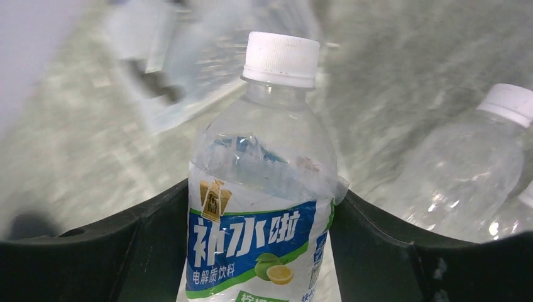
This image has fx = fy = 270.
Suppose the small round cap at (282,56) and the bottle at (452,187) were shifted, keeping their distances from the camera, so it looked straight through both. Which would be in front, the small round cap at (282,56) or the bottle at (452,187)?
A: the bottle
B: the small round cap

B

Quick one, camera's view: which side of the bottle at (452,187) is closer to the gripper, left or right?
A: left
B: right

A

If this image is rotated 90 degrees counterclockwise, would the bottle at (452,187) end up above or below the gripper?
A: above
B: below

A

If you index the photo as a matrix with rows counted from the top, does the small round cap at (282,56) sit in an earlier row than the bottle at (452,187)?
A: yes
B: no

A

